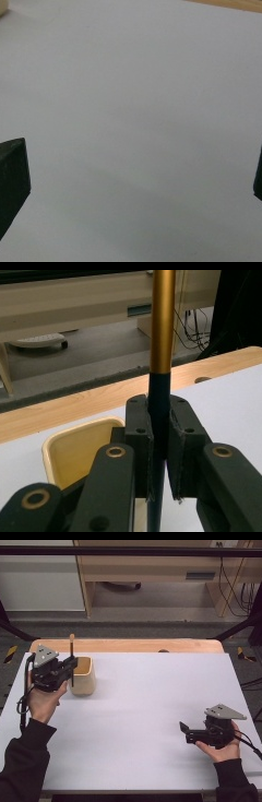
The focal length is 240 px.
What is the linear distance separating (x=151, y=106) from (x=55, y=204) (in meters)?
0.117

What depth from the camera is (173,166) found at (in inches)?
7.01

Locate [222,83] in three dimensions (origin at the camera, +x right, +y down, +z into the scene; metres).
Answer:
(0.090, -0.047, 0.238)

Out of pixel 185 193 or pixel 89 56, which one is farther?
pixel 89 56

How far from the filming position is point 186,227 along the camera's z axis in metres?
0.150

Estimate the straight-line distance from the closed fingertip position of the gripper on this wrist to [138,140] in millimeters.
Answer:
81

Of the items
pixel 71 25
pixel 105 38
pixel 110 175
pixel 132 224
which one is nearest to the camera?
pixel 132 224

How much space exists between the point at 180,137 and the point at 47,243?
4.88 inches

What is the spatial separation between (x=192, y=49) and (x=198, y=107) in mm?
94

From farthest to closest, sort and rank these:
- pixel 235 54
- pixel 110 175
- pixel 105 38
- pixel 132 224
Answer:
pixel 105 38, pixel 235 54, pixel 110 175, pixel 132 224

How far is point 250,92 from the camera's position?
22.8cm

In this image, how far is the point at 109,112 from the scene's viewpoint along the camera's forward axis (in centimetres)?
21.4

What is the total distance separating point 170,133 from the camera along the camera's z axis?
19.8cm

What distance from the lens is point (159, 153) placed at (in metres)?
0.186

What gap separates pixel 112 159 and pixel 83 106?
0.217ft

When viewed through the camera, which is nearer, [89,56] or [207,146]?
[207,146]

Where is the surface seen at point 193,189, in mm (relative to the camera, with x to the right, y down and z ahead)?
(43, 41, 167)

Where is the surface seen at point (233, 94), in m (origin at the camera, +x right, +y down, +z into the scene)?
(0.096, -0.034, 0.227)

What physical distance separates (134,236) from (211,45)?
232 millimetres

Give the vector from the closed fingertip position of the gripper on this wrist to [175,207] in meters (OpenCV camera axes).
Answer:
(0.026, 0.044, 0.045)

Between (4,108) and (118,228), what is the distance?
0.155 metres

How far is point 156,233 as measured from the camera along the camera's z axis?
5.83 inches

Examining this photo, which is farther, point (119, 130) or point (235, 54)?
point (235, 54)

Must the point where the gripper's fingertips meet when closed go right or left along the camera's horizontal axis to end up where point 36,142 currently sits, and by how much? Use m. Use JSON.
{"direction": "left", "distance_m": 0.082}

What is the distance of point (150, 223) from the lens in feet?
0.499

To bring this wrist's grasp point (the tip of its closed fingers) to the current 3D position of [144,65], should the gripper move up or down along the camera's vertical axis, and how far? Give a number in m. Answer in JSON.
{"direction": "up", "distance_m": 0.078}

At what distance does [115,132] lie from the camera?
0.199 meters
